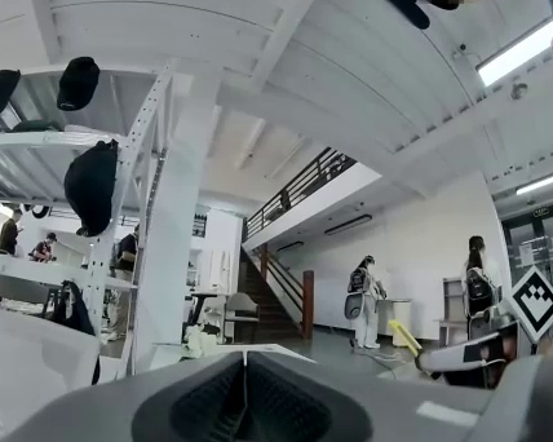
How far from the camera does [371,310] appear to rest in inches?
116.81

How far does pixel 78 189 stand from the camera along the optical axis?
1.071 feet

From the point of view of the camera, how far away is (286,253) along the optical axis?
6.411m

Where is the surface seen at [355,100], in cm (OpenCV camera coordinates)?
(84.6, -128.4, 193.0)

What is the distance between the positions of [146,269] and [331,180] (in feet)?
11.759

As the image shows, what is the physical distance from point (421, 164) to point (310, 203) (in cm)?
214.1

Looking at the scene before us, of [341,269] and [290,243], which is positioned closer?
[341,269]

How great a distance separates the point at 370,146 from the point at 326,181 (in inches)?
68.23

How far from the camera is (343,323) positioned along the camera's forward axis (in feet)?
13.099

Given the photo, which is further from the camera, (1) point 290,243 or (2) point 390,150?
(1) point 290,243

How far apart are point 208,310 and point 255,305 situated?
2.743 ft

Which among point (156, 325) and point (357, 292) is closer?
point (156, 325)

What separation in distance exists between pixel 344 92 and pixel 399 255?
2.960 m

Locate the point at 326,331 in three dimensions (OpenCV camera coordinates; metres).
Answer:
(1.248, 2.559, 4.123)

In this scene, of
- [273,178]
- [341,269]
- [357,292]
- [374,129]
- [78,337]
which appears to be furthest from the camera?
[273,178]

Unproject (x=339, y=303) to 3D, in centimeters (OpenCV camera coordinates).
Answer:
(151.4, 187.1, 425.8)

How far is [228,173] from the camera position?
6.449 m

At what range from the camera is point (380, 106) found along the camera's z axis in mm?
1969

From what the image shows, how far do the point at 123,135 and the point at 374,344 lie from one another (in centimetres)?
395.0

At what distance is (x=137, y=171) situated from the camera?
0.671m

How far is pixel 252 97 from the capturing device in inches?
67.40

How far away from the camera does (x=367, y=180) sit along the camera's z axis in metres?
3.027

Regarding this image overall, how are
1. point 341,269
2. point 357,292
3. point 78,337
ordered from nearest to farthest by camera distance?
point 78,337
point 357,292
point 341,269
